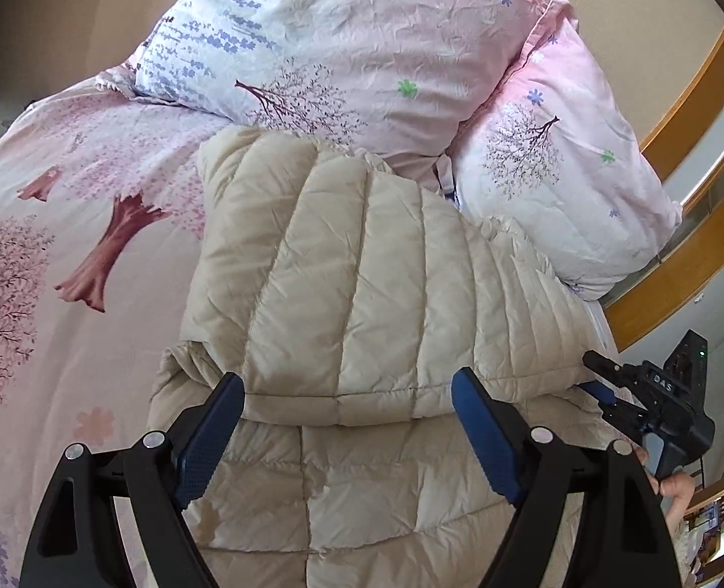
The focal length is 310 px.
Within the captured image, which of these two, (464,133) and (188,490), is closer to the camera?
(188,490)

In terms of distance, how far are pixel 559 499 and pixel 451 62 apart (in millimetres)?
394

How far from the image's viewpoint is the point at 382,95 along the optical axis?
0.941 ft

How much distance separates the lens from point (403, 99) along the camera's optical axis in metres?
0.30

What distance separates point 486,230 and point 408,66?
9.05 inches

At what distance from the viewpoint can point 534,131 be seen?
13.14 inches

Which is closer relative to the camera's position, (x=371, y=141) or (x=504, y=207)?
(x=371, y=141)

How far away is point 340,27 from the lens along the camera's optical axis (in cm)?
23.3

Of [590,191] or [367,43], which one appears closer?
[367,43]

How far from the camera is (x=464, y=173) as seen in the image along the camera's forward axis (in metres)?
0.40

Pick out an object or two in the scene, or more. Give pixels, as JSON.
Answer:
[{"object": "big beige puffy quilted jacket", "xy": [351, 276]}, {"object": "curved wooden bed rail", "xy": [690, 104]}]

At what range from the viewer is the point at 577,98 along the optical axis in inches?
10.67

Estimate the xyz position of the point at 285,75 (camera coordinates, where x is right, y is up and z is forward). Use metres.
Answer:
(-0.076, 0.224, 0.255)

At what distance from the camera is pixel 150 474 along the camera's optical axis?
52 mm

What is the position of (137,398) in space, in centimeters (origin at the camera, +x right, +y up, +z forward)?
(-12.3, -5.8, 13.1)

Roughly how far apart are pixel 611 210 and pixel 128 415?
60.9 centimetres

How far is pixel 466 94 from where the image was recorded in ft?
1.04

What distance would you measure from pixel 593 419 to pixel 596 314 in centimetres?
46.0
